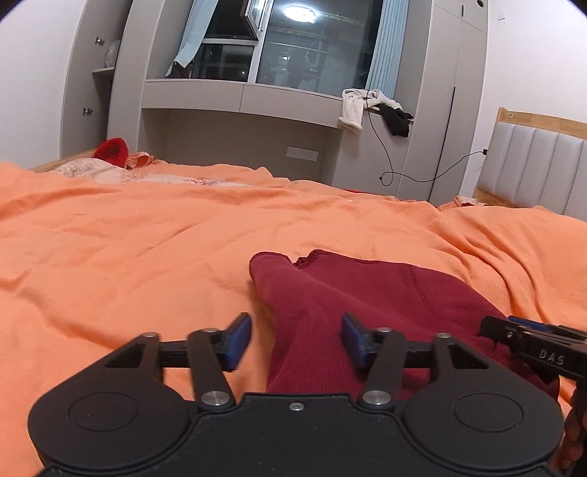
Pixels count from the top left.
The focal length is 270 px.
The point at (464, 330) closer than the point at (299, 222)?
yes
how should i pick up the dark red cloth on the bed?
pinch a fold and lift gently
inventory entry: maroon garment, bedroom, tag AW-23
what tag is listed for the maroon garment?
the maroon garment's tag is AW-23.
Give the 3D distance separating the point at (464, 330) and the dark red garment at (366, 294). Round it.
It comes to 10 cm.
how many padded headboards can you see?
just one
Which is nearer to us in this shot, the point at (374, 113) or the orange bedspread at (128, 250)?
Should be the orange bedspread at (128, 250).
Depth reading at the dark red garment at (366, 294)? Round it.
24 cm from the camera.
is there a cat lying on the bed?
no, there's no cat on the bed.
